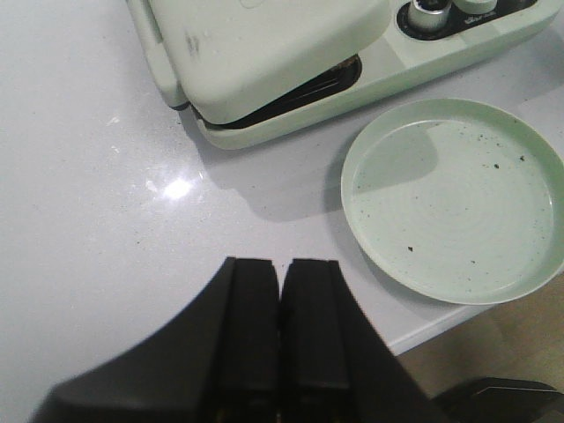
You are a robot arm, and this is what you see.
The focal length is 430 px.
Query: I want to know how far point column 275, row 399 is from the camera.
Result: approx. 7 centimeters
Query: I want to know how far point column 172, row 163 is from the camera.
Result: approx. 41 centimeters
Query: I want to know how far point column 345, row 359 is from the camera.
Result: approx. 8 centimeters
Query: I want to know how far point column 511, row 328 is from the camera.
Result: approx. 108 centimeters
Query: I want to know how far point column 374, row 100 is from the camera.
Result: approx. 39 centimeters
Query: I want to know how far point column 238, row 81 is from the camera.
Result: approx. 31 centimeters
Query: how far away is point column 233, row 70 from the camera in this shot
Result: approx. 31 centimeters
